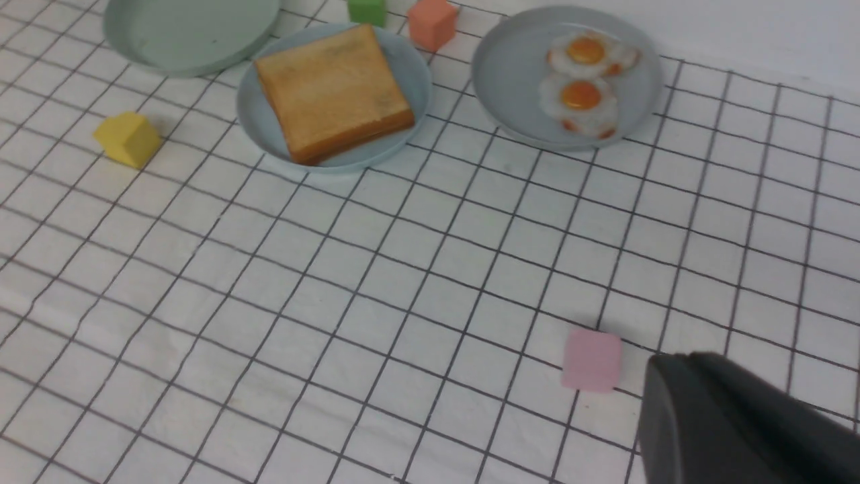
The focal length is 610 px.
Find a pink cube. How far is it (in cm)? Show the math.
Pixel: (590, 359)
Edges: (587, 391), (596, 331)
Size in pixels = sqrt((596 - 587)**2 + (391 - 331)**2) = 61 px
Physical size ~ 4.6 cm
Distance from the camera = focal length * physical size / size in pixels = 610 * 4.6 / 61 = 46.0 cm
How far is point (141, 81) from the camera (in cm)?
63.5
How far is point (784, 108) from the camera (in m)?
0.59
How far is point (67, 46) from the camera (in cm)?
66.5
